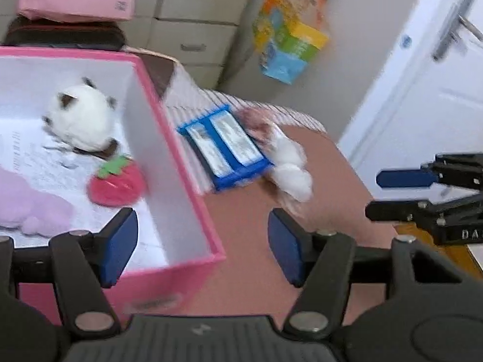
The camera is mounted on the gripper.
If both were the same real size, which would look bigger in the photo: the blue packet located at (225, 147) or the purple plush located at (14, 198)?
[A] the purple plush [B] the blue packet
[A] the purple plush
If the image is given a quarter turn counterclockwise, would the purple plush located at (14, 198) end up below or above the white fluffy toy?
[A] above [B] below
[B] below
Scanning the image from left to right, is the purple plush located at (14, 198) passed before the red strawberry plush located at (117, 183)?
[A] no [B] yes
[B] yes
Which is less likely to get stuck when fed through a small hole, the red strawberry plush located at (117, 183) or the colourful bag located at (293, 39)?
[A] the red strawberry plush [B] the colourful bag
[A] the red strawberry plush
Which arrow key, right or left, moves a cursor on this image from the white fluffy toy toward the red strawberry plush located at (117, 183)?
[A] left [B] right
[A] left
